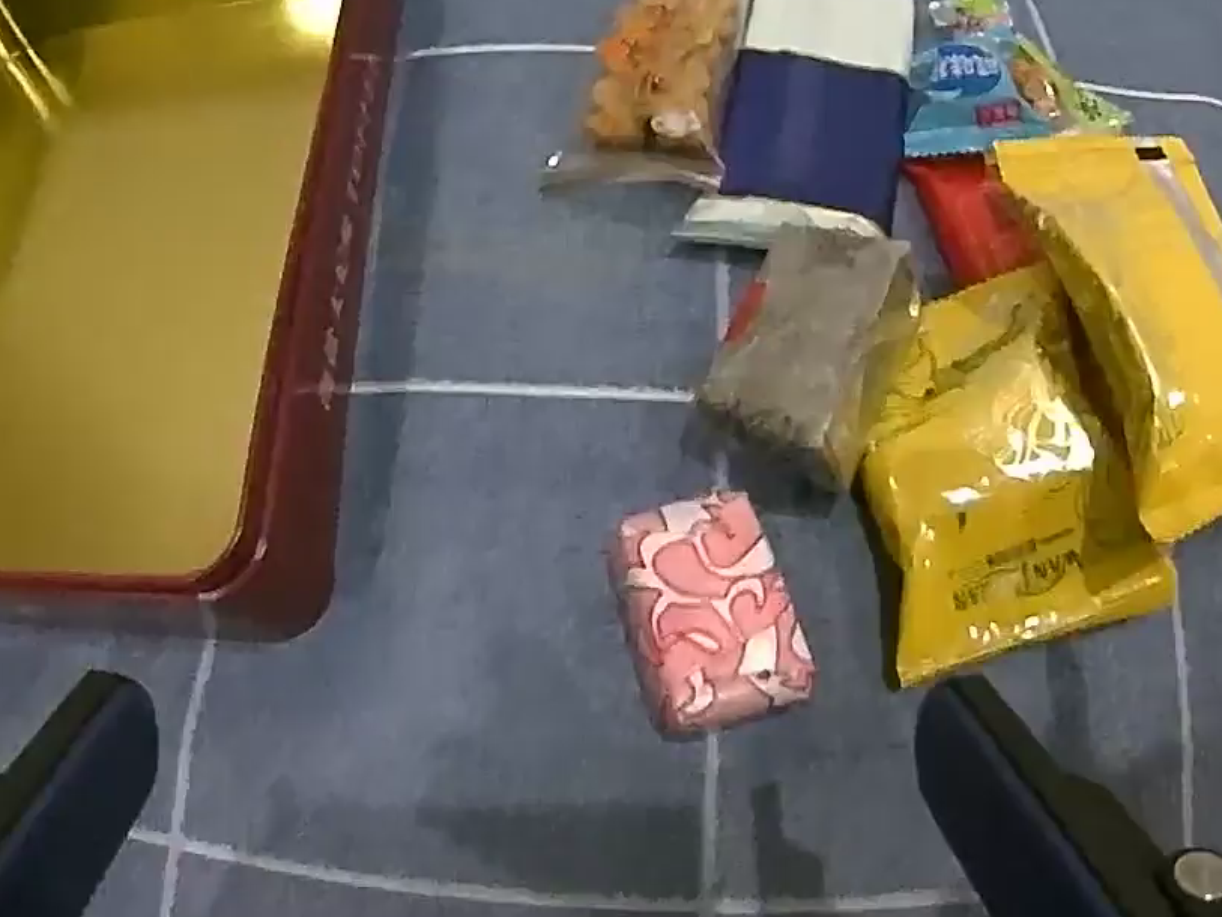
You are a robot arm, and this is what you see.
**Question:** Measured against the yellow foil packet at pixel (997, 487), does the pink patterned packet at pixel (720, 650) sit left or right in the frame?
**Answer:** Left

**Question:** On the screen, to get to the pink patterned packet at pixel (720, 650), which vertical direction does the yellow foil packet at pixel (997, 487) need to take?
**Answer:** Down

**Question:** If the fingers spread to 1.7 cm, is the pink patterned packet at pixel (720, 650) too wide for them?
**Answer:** Yes

